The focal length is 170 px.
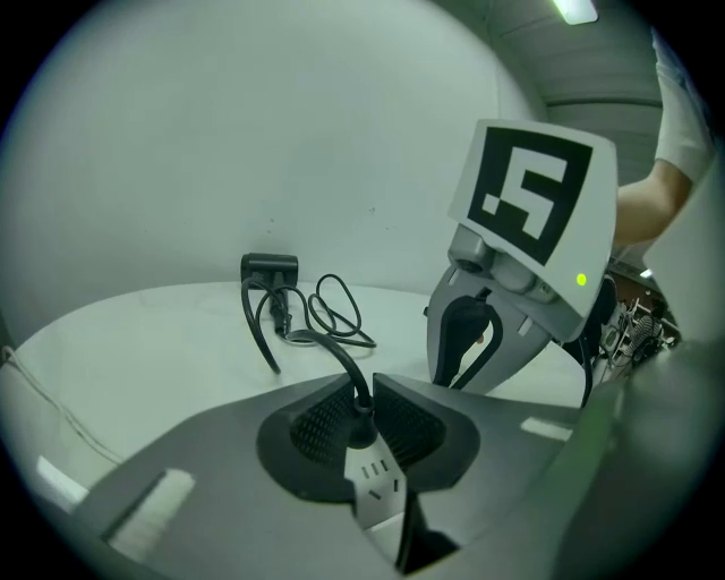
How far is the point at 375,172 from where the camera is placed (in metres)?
0.390

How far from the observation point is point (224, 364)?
0.141 meters

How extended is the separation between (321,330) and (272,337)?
0.229ft

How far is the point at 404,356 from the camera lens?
9.12 inches

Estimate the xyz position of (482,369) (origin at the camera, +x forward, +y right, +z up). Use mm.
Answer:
(108, 91, -62)

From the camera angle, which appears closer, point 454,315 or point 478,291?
point 478,291

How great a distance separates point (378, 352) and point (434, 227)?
0.463 metres

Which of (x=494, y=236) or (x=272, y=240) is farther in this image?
(x=272, y=240)

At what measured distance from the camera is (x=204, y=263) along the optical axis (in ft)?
1.034

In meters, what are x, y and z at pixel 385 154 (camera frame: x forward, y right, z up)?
(0.379, 0.060, 0.354)

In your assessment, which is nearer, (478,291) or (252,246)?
(478,291)

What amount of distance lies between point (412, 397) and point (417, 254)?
1.689 ft

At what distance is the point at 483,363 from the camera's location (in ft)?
0.356

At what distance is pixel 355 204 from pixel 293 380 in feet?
1.307

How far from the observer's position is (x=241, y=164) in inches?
10.82

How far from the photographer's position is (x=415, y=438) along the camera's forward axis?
59 mm

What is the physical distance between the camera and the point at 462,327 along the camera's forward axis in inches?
5.79
